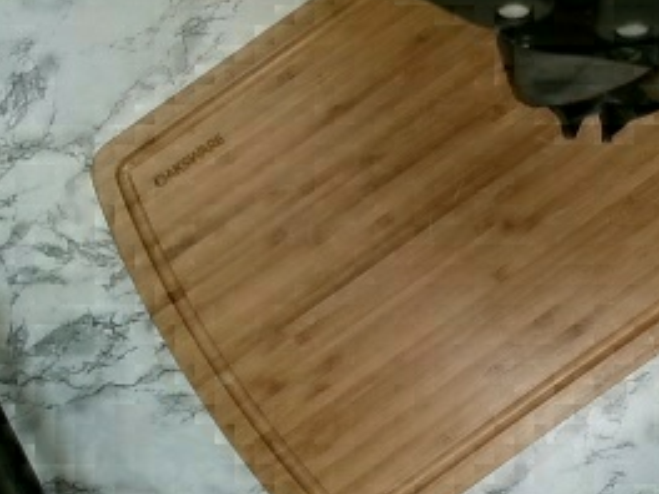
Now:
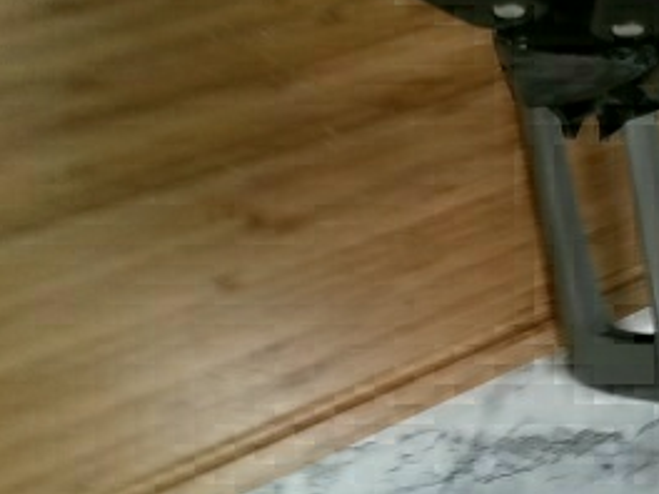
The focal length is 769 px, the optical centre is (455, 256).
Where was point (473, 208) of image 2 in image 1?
out of view
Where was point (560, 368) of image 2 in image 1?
out of view
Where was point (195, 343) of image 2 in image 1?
[492, 323]
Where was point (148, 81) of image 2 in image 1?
[410, 145]
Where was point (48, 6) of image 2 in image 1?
[334, 116]
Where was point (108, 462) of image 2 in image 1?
[456, 420]
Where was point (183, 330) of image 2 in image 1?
[481, 316]
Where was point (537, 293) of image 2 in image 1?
out of view
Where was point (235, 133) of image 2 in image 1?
[479, 163]
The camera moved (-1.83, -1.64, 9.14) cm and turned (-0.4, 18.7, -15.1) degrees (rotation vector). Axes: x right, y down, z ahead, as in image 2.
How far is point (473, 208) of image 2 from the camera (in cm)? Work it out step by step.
In image 1: out of view, so can't triangulate
Depth ≈ 37.6 cm
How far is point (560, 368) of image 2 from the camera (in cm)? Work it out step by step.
In image 1: out of view, so can't triangulate
Depth ≈ 39.8 cm
